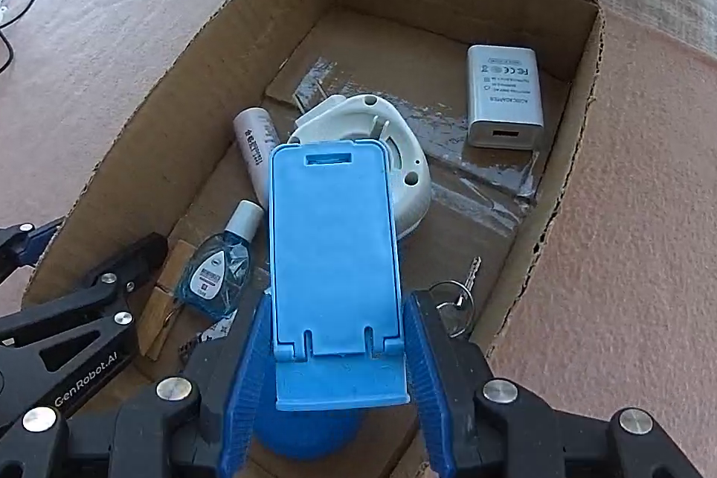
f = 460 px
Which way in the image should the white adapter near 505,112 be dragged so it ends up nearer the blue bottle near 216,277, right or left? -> Left
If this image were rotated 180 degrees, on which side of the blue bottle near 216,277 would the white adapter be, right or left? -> Left
